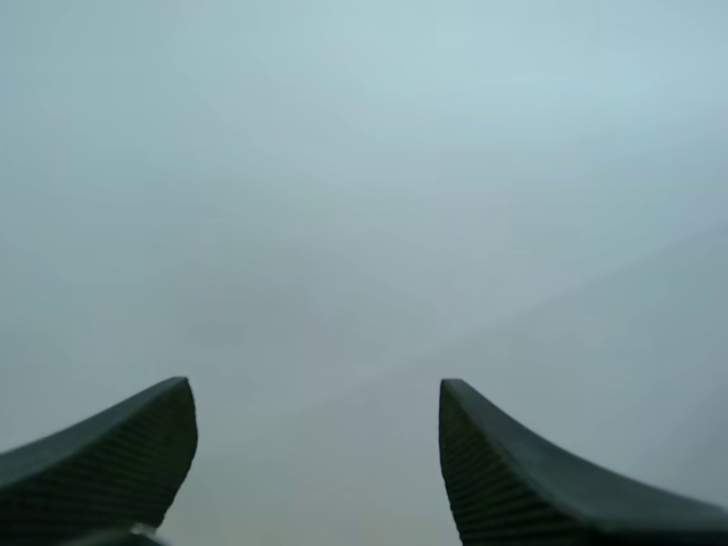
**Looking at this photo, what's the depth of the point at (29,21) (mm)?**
341 millimetres

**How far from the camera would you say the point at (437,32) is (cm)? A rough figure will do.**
33 centimetres

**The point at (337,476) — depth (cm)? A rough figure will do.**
45 centimetres

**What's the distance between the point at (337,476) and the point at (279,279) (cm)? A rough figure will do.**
21 centimetres

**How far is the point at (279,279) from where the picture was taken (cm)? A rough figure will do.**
39 centimetres

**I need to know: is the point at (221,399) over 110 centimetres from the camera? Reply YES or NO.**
NO

